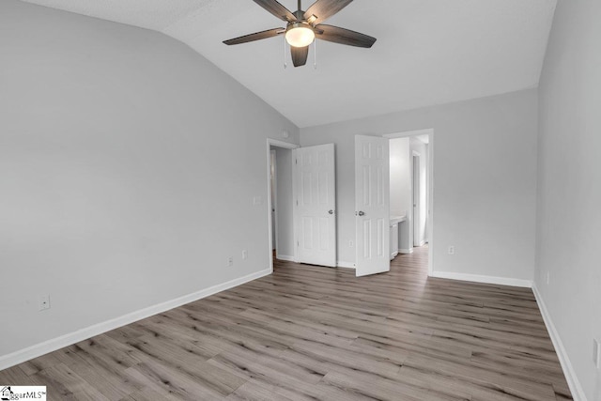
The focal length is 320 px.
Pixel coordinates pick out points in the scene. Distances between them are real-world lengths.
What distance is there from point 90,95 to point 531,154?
482 centimetres

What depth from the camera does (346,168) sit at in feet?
16.9

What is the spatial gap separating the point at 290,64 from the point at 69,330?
11.6 feet

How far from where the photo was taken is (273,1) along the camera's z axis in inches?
80.3

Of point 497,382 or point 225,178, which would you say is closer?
point 497,382

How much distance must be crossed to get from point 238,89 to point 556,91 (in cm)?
352

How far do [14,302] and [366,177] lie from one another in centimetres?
406

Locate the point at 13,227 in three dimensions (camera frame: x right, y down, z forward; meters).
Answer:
(-2.20, 0.21, 2.42)

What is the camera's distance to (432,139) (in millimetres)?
4441

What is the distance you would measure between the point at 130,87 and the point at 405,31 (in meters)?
2.80

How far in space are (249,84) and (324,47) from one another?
1.34m

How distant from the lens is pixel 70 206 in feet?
9.00

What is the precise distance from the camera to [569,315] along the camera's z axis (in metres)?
2.08

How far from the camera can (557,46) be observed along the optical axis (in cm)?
258

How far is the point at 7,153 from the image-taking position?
2389 mm

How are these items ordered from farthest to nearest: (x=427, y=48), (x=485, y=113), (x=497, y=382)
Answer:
(x=485, y=113) → (x=427, y=48) → (x=497, y=382)

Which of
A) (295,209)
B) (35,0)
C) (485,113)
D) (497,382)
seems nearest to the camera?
(497,382)

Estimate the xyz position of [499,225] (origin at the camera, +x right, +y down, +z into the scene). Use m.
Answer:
(2.55, 0.33, 4.05)

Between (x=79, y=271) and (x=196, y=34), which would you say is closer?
(x=79, y=271)

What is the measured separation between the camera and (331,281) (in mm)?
4434

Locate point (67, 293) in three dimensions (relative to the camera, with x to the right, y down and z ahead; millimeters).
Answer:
(-2011, 801, 2721)

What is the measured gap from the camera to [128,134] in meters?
3.16
